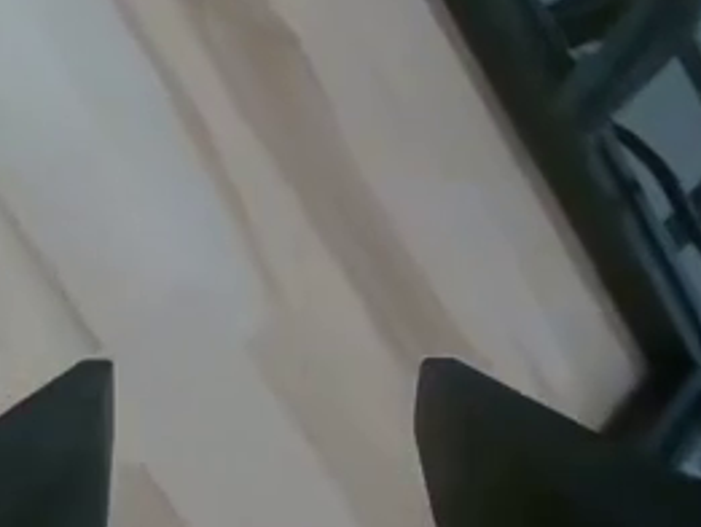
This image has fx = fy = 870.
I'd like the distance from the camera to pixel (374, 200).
29.0 centimeters
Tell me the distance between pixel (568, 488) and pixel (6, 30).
20.0 centimeters
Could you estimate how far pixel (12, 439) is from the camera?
7.6 centimeters
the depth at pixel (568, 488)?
7.7 centimeters
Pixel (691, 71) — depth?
182.0 centimeters
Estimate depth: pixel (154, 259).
24.2 centimeters
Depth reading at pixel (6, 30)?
22.2 centimeters
